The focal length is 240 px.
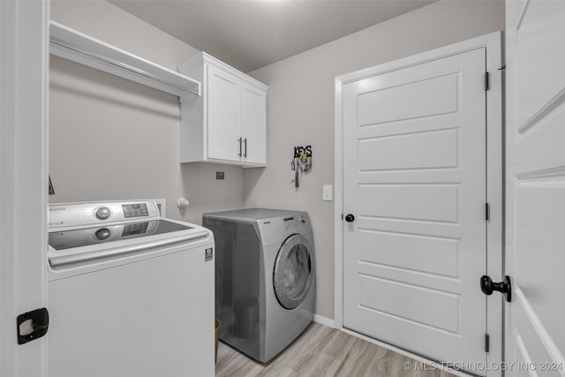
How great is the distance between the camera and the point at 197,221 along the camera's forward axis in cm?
220

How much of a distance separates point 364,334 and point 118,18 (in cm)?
300

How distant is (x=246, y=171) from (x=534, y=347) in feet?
7.92

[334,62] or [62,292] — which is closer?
[62,292]

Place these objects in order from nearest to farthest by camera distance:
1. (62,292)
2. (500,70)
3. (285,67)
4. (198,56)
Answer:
1. (62,292)
2. (500,70)
3. (198,56)
4. (285,67)

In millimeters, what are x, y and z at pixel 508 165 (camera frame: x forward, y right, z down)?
(765, 715, -72)

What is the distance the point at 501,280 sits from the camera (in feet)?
4.92

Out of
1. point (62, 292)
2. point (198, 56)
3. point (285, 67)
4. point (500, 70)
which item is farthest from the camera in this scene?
point (285, 67)

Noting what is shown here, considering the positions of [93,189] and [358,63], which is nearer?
[93,189]

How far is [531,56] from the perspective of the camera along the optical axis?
1.83 ft

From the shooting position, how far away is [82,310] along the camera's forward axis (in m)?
0.86

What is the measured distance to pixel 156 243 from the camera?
1068 millimetres

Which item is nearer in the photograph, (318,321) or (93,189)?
(93,189)

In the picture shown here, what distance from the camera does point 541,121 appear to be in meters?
0.51

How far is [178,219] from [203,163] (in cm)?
56

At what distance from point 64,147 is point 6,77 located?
4.38 feet

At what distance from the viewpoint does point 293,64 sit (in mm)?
2348

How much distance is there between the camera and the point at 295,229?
198cm

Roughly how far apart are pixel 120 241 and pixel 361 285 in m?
1.72

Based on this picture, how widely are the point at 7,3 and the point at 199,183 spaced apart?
1858mm

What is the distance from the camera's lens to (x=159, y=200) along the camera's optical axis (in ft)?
6.23

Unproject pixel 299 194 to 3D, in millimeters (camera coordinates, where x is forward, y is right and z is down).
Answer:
(2297, 163, 59)

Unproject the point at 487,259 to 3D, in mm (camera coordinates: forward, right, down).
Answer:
(1490, 1263, 435)
